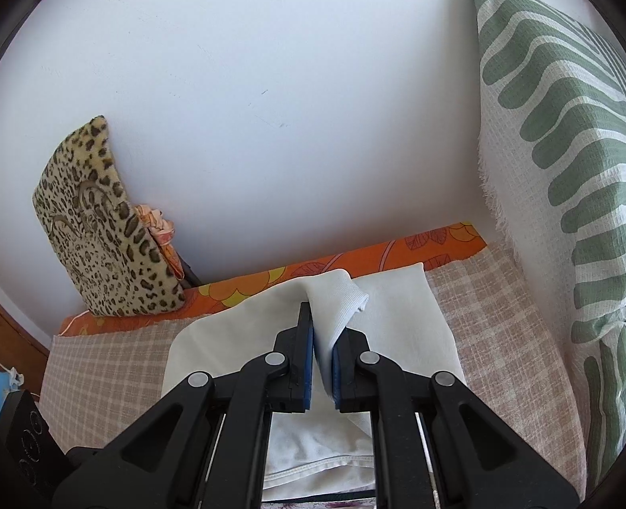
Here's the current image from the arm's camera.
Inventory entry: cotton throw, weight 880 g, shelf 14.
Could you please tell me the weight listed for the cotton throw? 880 g
Checking: how far is the surface at x=158, y=78 from my camera right now (meters)? Digits only. 0.223
From the camera, how far is the cream garment at x=339, y=299 (meters)? Digits only. 0.107
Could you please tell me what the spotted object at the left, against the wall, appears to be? A leopard-print cushion
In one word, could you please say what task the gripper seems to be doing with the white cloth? Folding
depth check: the pink checked cover at x=502, y=339 vs the orange patterned sheet at x=375, y=255, which is farther orange patterned sheet
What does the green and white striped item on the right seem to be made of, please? Woven fabric
